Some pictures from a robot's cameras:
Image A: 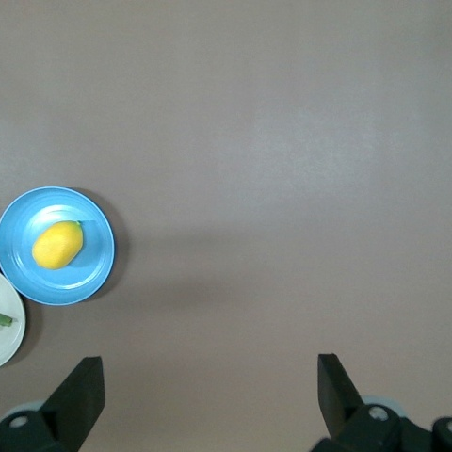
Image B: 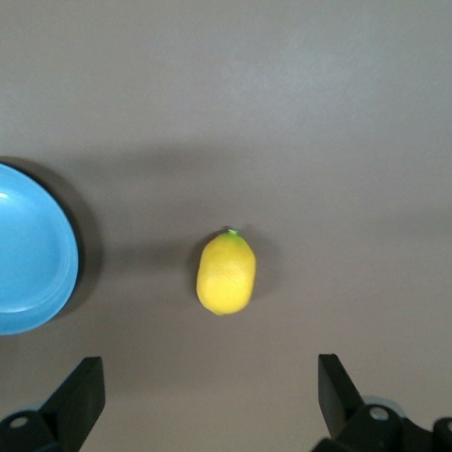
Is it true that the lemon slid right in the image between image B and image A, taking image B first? no
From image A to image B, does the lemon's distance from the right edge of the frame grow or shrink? shrink
